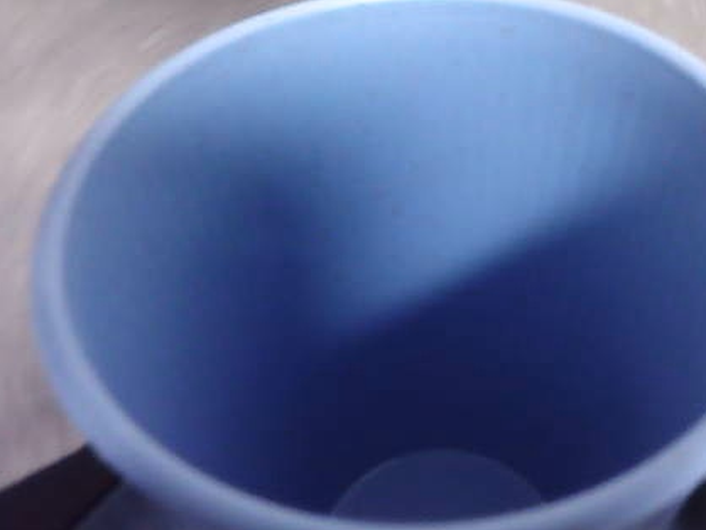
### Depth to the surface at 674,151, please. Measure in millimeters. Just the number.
92

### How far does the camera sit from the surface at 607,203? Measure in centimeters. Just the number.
10.6

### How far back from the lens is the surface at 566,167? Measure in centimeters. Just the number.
10.8

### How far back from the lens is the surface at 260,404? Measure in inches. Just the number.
5.0

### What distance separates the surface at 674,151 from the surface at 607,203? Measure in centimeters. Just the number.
1.6

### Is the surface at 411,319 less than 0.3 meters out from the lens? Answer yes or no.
yes

